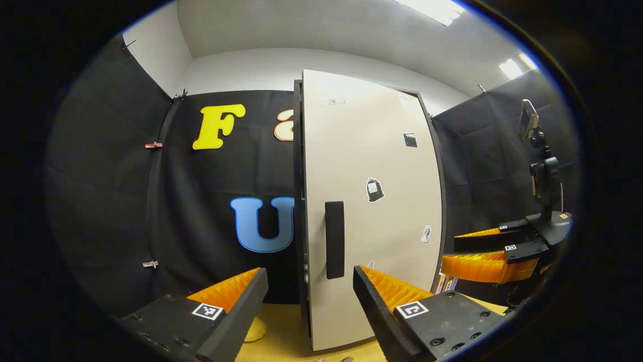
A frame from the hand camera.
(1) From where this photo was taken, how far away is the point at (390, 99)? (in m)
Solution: 0.417 metres.
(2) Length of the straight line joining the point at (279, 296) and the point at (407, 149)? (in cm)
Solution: 94.2 centimetres.
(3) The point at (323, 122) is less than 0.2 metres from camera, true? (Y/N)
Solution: N.
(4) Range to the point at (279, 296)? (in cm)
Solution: 73.2 centimetres.
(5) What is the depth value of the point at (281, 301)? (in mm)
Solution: 728 millimetres.
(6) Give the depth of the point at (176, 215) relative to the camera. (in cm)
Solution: 68.1 centimetres.
